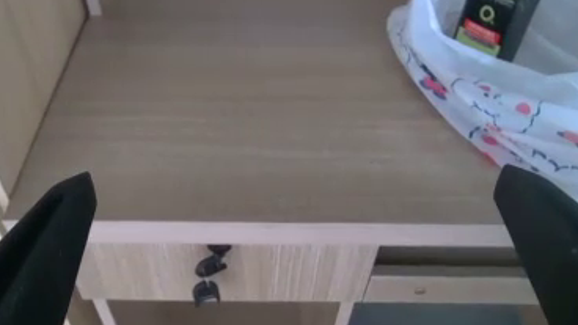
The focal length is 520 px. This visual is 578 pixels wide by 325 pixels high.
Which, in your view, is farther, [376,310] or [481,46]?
[376,310]

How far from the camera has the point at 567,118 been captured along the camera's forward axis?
429 mm

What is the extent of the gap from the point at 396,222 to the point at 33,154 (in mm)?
331

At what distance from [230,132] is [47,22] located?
0.714ft

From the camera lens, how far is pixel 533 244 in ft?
0.385

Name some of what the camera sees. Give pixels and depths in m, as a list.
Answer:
- bag (575, 76): 0.423 m

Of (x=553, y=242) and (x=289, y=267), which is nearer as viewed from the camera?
(x=553, y=242)

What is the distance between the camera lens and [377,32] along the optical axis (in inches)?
25.49

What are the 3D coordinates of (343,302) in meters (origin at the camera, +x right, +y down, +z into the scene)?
(0.056, 0.150, 0.543)

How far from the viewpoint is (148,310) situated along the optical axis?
0.768 m

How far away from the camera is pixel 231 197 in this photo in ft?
1.450

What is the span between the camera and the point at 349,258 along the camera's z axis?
1.598 ft

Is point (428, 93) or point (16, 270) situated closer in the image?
point (16, 270)

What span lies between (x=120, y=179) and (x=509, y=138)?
13.53 inches

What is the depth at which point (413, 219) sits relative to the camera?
0.442 m

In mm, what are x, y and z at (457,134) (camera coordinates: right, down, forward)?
(163, -25, 524)

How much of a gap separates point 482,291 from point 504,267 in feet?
0.110

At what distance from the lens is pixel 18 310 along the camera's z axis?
0.273 feet
